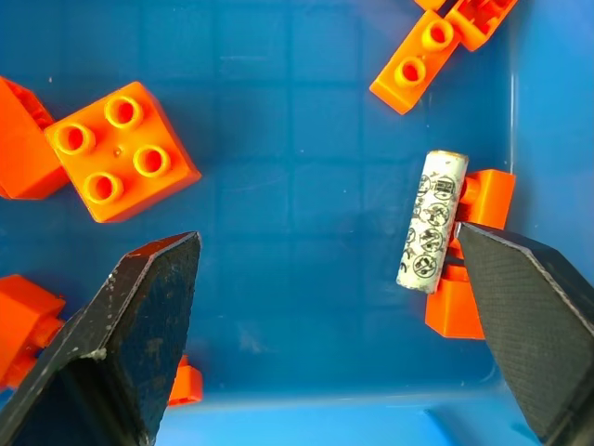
A straight line from the spot at pixel (x=401, y=158) to the batteries at (x=429, y=221) would be 0.027 m long.
From the viewpoint of this photo, the spot at pixel (x=401, y=158) is 0.141 m away.
In this image, the depth of the spot at pixel (x=88, y=21) is roughly 0.131 m.
When the spot at pixel (x=123, y=337) and the batteries at (x=429, y=221) are compared by distance to the camera, the closer is the spot at pixel (x=123, y=337).
The actual distance between the spot at pixel (x=443, y=134) and the spot at pixel (x=123, y=337) is close to 0.129 m.
The z-distance from the camera to the spot at pixel (x=401, y=168) is 0.141 m.
